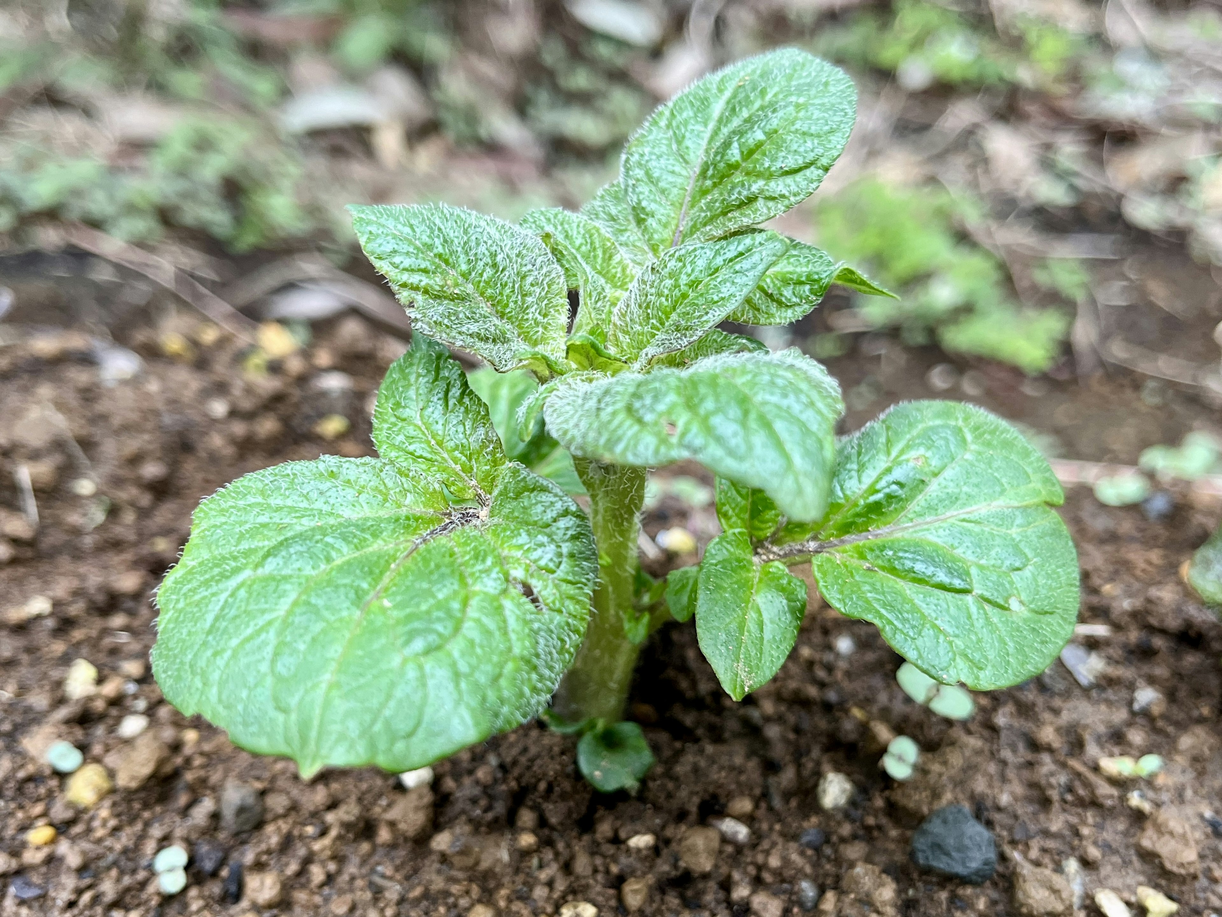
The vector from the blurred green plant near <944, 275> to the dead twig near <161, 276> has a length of 199 mm.
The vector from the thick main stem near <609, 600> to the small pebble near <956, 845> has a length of 63 mm.
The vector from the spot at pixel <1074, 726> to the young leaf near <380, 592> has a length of 119 mm.
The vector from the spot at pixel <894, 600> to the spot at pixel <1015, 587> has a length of 16 mm.
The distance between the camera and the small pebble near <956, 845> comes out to 169 mm.
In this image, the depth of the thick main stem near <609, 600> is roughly 163 mm.
